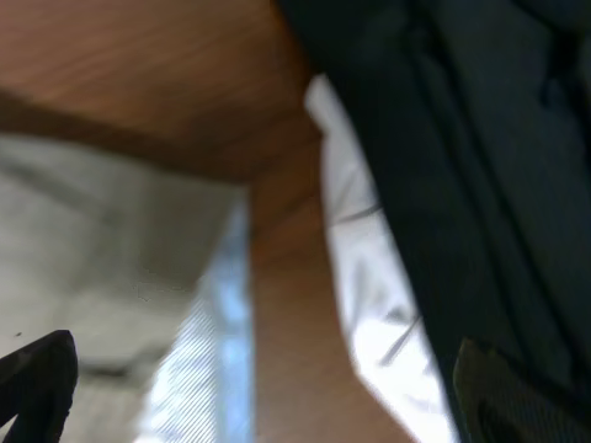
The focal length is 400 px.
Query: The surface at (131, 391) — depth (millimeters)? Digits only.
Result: 174
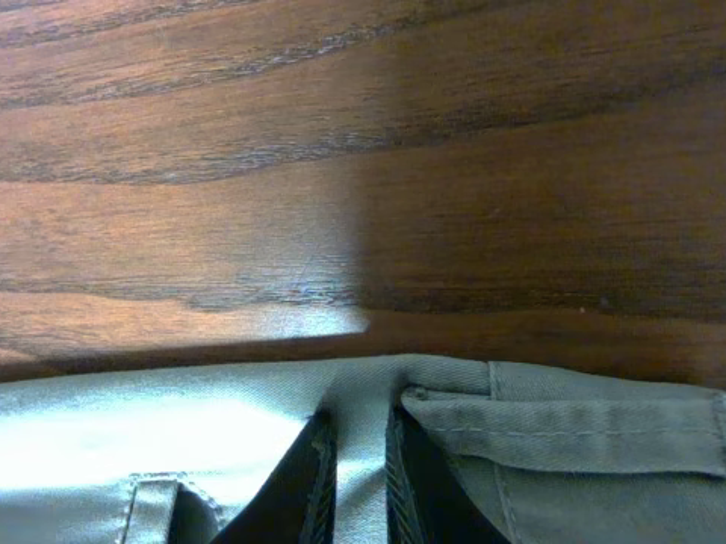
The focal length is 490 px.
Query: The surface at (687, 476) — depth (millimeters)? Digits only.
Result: 82
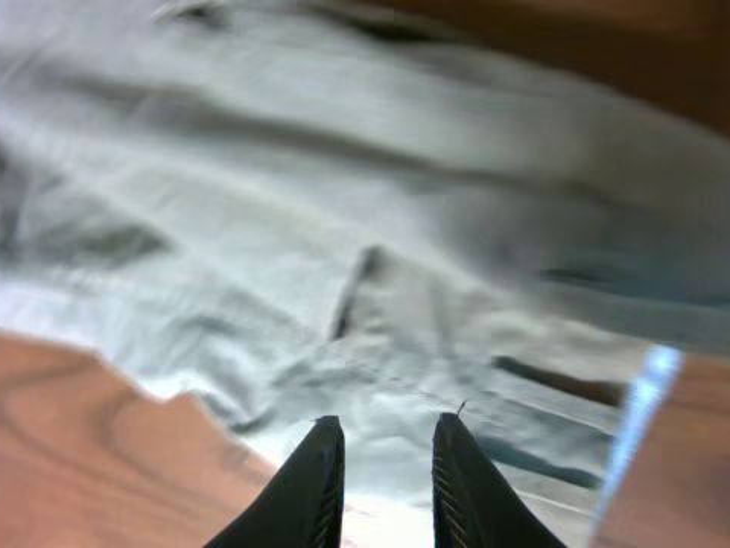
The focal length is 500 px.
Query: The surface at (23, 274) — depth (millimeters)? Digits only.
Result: 304
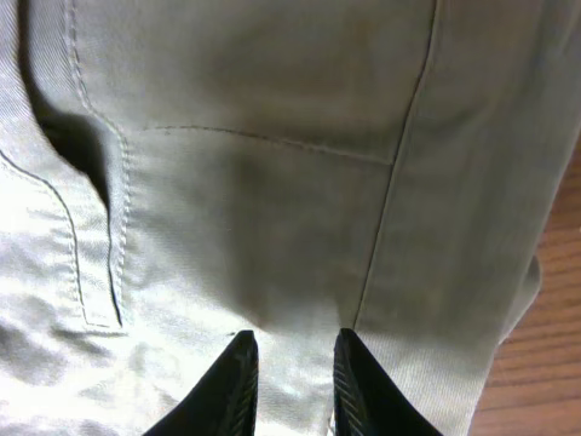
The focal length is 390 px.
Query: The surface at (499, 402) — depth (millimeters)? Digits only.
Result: 138
